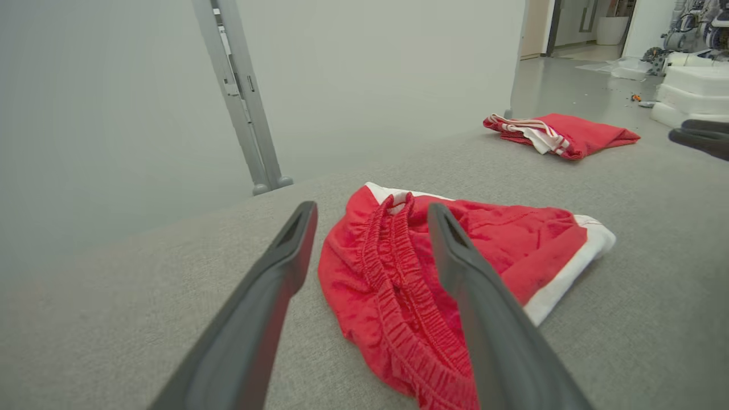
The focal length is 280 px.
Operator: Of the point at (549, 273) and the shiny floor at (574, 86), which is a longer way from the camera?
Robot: The shiny floor at (574, 86)
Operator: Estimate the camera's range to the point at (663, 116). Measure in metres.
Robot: 1.51 m
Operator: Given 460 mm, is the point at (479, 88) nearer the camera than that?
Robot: No
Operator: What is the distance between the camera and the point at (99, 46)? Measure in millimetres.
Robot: 476 mm
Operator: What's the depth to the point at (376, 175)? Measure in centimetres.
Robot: 43 cm
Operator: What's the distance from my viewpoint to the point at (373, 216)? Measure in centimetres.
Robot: 25 cm
